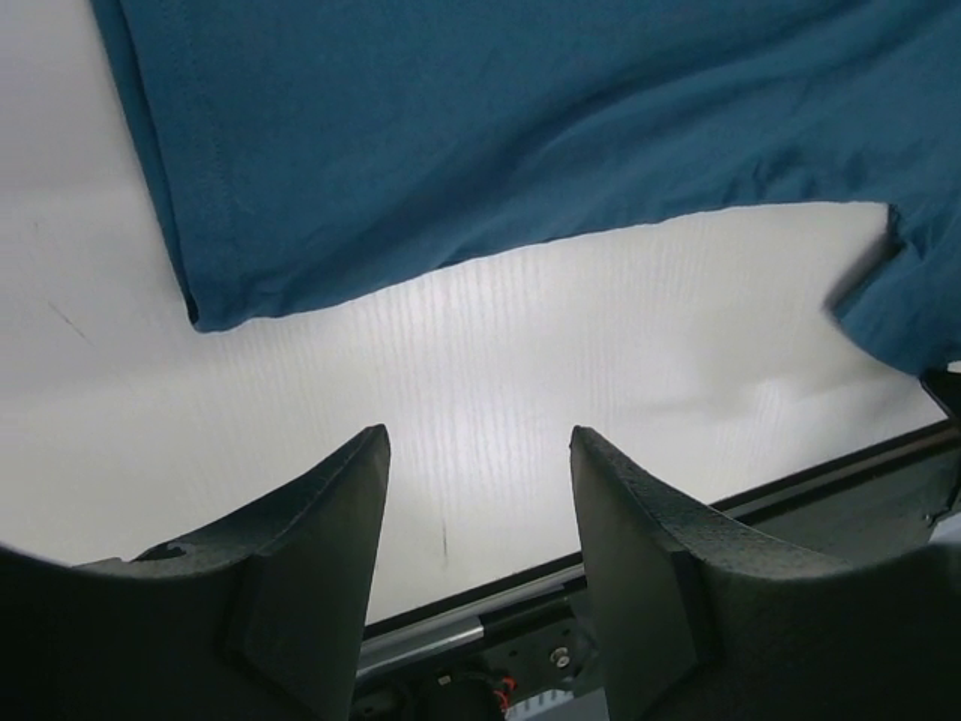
Distance from the claw tips to the cloth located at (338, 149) is estimated at 13.0 centimetres.
